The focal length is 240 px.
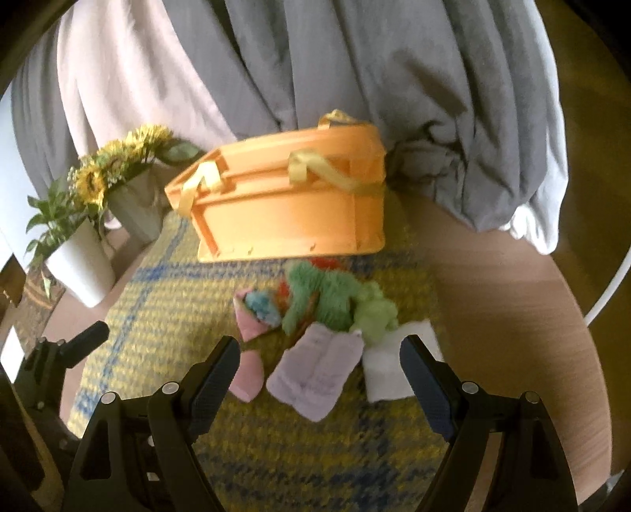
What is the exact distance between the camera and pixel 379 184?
256 mm

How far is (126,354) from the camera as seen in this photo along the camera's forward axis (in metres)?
0.250

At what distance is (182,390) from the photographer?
2.65 inches

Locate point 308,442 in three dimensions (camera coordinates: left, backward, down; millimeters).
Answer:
(9, -171, 146)

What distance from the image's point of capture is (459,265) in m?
0.300

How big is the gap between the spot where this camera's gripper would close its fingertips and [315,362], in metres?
0.060

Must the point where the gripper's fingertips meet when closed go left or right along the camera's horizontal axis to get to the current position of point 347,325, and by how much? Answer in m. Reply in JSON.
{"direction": "right", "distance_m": 0.026}

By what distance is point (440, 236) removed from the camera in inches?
13.75

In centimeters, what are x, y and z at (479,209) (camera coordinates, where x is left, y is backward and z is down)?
(-26.6, -33.0, -10.2)

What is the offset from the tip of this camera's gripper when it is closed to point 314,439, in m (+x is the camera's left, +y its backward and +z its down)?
(0.005, -0.043, 0.107)

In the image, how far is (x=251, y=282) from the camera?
12.67 inches

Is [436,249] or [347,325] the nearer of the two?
[347,325]

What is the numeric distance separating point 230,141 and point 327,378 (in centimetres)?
57.2

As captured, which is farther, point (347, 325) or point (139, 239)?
point (139, 239)

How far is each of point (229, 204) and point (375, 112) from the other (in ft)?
1.151

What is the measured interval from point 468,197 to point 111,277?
72.1cm

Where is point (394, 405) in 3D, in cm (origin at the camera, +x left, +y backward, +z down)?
(-6.6, -18.5, 11.9)

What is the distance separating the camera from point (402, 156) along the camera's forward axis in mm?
428

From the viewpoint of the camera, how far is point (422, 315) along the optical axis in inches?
9.78

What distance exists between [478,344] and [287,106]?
50.4cm

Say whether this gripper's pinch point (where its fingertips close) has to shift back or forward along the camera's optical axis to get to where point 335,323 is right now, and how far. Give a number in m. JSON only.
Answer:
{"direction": "forward", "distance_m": 0.096}

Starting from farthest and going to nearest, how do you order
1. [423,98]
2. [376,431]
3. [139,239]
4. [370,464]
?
[139,239] → [423,98] → [376,431] → [370,464]

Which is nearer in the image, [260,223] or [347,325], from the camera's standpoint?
[347,325]

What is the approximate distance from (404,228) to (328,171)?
0.183 m

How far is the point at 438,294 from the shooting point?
0.270 m

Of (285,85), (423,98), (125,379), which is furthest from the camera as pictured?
(285,85)

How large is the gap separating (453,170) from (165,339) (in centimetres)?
56.0
